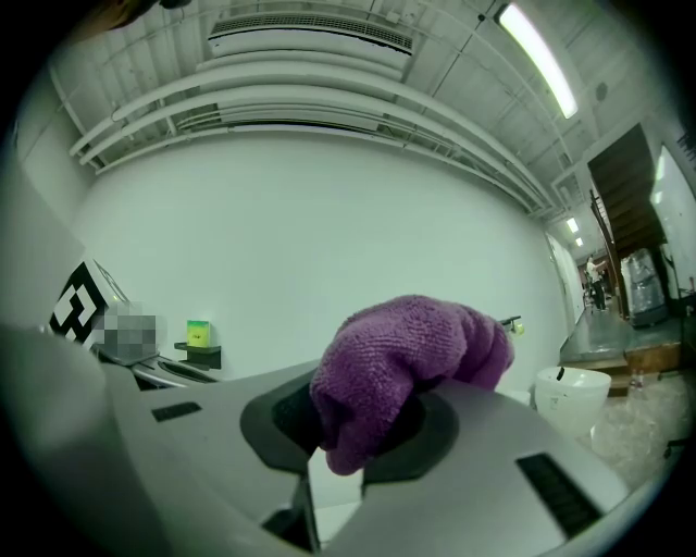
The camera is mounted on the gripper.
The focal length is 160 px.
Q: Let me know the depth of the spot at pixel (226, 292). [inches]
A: about 23.9 inches
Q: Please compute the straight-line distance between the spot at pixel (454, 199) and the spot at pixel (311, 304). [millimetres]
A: about 1373 millimetres
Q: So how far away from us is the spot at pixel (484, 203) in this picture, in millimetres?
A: about 1342 millimetres
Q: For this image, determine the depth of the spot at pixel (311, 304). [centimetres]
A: about 68.8 centimetres
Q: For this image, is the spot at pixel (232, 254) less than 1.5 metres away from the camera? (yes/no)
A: yes
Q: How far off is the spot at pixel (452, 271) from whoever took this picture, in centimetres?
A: about 94.2 centimetres
